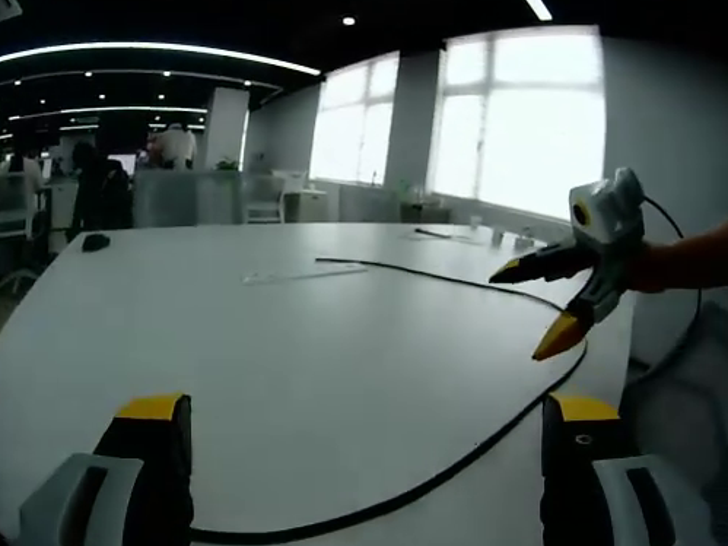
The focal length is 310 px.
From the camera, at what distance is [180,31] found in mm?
2674

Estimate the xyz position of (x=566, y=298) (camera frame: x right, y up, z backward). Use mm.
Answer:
(520, -70, -669)

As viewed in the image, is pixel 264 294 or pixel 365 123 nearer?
pixel 264 294

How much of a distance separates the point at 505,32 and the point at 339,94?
108.21 inches

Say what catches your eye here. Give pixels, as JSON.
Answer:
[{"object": "cable", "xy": [442, 478]}]

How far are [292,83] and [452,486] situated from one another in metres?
6.153

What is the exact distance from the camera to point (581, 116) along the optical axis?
5.943 ft

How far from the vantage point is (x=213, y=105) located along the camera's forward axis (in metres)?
4.856

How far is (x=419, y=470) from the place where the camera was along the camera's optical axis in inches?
7.97

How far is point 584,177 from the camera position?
192.2 centimetres

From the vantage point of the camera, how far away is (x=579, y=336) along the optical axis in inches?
9.37

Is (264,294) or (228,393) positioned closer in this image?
(228,393)

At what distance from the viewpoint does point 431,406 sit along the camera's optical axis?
0.927 ft

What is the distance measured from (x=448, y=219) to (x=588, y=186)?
9.335ft

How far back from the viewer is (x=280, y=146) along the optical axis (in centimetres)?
547.0

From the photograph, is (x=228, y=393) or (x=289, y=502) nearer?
(x=289, y=502)

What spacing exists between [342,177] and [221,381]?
423.0cm

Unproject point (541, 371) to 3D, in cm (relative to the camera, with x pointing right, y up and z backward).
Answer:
(23.6, -13.4, -34.8)
